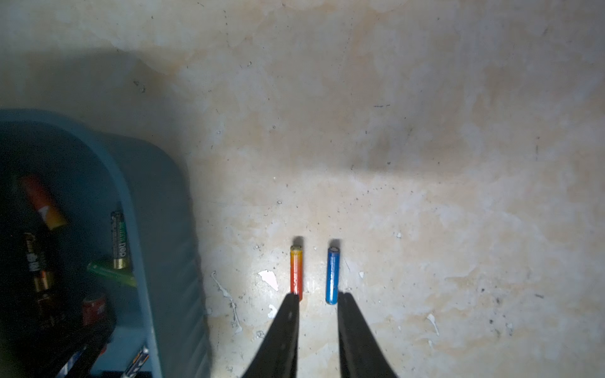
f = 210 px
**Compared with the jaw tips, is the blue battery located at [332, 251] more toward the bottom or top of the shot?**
top

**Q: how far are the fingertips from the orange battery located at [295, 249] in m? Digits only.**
0.073

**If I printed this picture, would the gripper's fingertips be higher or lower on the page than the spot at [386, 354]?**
higher

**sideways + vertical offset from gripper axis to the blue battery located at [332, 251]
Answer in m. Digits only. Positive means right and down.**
(0.019, 0.030)

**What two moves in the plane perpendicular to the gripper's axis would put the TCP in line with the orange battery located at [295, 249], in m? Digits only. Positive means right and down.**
(-0.011, 0.029)

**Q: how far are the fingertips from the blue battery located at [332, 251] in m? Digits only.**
0.075

